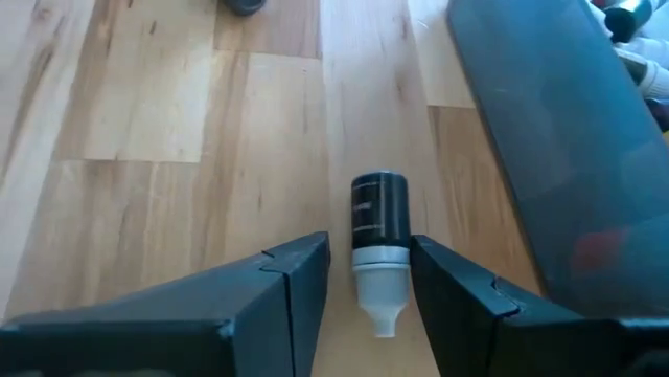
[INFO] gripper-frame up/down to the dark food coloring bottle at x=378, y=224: Up by 0.4 in.
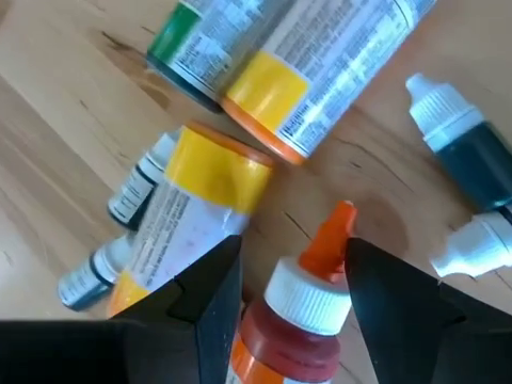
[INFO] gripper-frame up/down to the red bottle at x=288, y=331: Down by 0.6 in.
